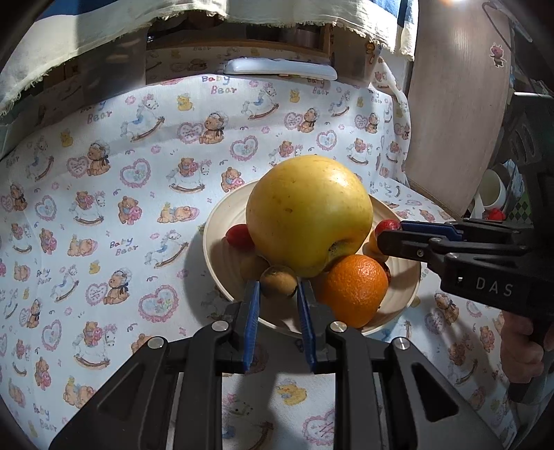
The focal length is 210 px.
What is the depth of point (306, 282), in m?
0.114
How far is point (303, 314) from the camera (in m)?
0.094
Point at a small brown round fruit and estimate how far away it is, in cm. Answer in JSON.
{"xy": [278, 280], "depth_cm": 11.7}
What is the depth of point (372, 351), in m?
0.067
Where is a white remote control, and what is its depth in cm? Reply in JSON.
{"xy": [280, 68], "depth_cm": 18.6}
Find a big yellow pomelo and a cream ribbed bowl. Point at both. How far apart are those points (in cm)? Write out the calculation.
Big yellow pomelo: at (307, 215), depth ≈ 11.2 cm
Cream ribbed bowl: at (221, 221), depth ≈ 19.2 cm
Gap in the image plane ≈ 6.7 cm
Depth gap = 19.2 - 11.2 = 8.0 cm
Distance = sqrt(gap in the image plane^2 + depth gap^2) = sqrt(6.7^2 + 8.0^2) = 10.4 cm
